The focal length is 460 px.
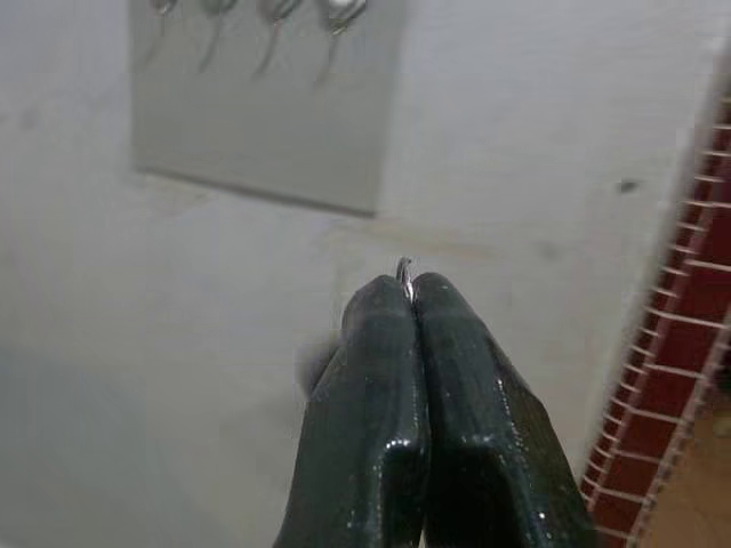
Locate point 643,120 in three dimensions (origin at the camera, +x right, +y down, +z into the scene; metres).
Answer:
(0.226, -0.121, 0.376)

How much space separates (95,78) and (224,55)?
0.167 m

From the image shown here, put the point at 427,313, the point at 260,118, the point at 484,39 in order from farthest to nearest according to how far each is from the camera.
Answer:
the point at 260,118
the point at 484,39
the point at 427,313

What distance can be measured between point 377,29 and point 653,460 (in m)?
0.475

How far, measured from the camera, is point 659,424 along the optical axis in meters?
0.429

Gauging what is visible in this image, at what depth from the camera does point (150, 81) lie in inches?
19.05

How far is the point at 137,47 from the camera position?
1.558 feet

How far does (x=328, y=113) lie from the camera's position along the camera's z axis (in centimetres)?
44.0

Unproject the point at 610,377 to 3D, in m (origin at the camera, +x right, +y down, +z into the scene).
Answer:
(0.237, 0.105, 0.448)

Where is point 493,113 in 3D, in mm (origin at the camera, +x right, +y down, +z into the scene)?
(112, -136, 405)

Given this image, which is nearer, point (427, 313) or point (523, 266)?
point (427, 313)

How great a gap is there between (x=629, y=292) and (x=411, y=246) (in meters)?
0.204

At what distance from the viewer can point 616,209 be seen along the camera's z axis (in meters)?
0.402

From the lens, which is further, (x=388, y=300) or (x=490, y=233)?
(x=490, y=233)

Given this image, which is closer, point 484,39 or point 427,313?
point 427,313

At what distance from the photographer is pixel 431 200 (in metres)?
0.443

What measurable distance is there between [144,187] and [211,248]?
4.12 inches

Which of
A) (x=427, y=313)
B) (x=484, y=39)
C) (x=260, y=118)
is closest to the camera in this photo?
(x=427, y=313)

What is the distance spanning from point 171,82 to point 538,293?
42.6cm

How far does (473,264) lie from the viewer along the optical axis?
0.451 metres

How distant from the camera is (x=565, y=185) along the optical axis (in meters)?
0.407

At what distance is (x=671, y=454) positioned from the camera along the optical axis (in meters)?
0.433

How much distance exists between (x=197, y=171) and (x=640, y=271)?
0.452 meters
